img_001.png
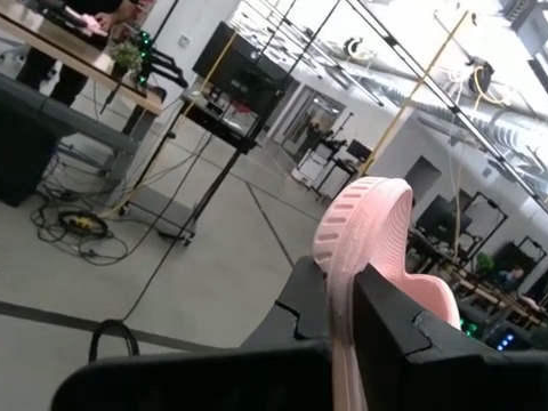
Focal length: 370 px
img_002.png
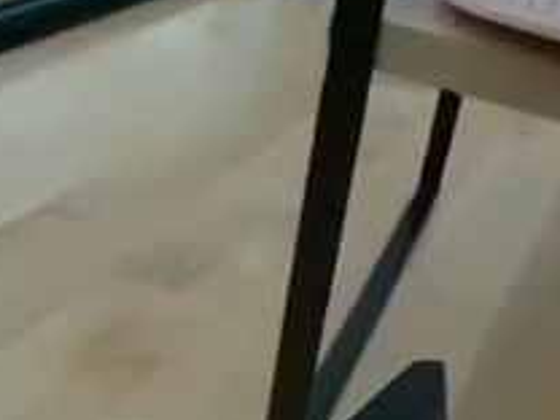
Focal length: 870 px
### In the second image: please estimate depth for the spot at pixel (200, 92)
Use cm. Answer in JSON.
{"estimate_cm": 50}

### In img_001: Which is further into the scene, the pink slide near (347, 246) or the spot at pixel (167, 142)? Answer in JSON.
{"estimate": "spot at pixel (167, 142)"}

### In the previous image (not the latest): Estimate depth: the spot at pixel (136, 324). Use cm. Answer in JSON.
{"estimate_cm": 194}

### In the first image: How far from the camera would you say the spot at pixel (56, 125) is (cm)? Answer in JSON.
{"estimate_cm": 211}

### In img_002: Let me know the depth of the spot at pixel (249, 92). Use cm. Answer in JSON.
{"estimate_cm": 51}

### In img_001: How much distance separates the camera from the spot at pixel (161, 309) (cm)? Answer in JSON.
{"estimate_cm": 217}

